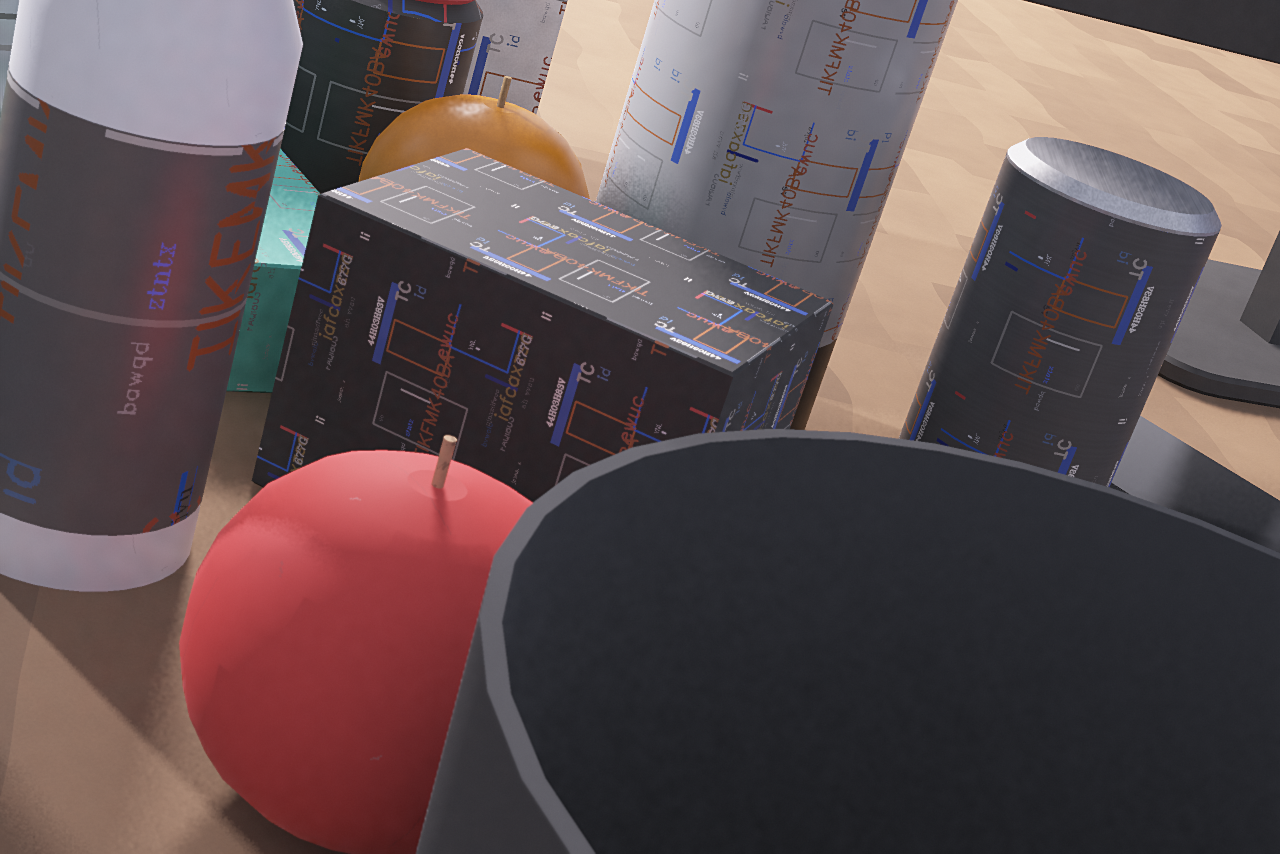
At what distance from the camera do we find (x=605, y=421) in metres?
0.47

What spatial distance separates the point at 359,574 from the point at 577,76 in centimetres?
67.9

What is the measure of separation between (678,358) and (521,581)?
17.7cm

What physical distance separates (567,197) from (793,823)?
21.2 cm

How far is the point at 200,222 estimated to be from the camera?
0.41 m

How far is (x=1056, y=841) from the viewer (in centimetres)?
38.5

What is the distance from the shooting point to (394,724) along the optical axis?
34.9 centimetres

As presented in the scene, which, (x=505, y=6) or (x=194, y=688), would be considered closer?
(x=194, y=688)

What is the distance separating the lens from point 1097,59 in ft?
4.95

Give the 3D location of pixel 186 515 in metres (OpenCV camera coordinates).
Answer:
(-0.106, 0.021, 0.457)

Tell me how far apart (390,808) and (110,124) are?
0.15m

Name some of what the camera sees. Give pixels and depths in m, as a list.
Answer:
- box (521, 330): 0.469 m

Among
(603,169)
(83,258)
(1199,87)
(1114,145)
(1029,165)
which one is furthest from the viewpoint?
(1199,87)

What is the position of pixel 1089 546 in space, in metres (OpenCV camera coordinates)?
(0.084, 0.022, 0.364)

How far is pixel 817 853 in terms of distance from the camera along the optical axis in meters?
0.39

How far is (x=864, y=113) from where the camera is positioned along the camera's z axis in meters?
0.57

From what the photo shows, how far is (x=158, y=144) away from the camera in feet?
1.32

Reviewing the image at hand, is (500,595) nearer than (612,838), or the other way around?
(500,595)
